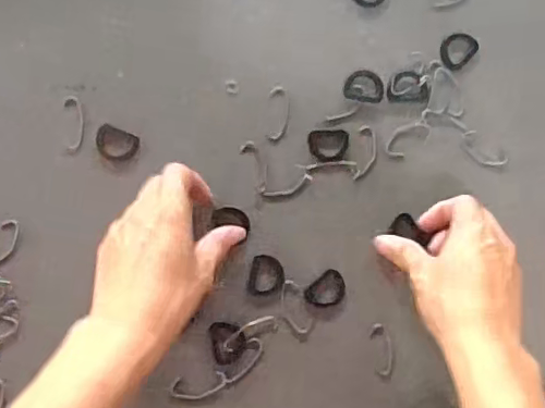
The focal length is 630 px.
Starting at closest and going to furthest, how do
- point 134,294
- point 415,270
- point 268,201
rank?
point 134,294
point 415,270
point 268,201

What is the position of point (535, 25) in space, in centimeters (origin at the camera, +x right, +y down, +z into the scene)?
(19.6, -13.3, 46.6)

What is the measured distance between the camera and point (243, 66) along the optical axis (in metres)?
0.452

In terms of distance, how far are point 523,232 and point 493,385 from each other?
17.0 centimetres

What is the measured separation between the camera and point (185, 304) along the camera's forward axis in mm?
365

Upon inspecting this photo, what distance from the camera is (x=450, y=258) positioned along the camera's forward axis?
0.390 m

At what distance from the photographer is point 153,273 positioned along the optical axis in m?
0.355

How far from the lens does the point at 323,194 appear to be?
1.481 feet

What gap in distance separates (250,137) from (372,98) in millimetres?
93

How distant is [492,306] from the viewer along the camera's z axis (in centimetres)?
36.6

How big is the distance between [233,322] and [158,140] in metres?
0.138

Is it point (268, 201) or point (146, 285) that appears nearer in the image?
point (146, 285)

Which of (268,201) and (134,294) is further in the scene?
(268,201)

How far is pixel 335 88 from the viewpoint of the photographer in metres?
0.456

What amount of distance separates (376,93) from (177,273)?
202 millimetres

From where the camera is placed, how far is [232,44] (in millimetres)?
453

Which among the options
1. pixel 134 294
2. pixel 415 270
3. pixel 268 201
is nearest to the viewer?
pixel 134 294

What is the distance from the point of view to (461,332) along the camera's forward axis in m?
0.360

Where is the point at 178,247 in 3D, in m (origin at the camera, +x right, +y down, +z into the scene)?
(-0.055, 0.025, 0.368)

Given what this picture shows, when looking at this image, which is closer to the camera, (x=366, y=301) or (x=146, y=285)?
(x=146, y=285)

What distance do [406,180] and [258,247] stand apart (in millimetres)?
117

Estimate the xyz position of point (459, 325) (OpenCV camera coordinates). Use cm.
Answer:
(10.7, 7.0, 36.3)

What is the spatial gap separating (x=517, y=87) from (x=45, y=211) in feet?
1.152
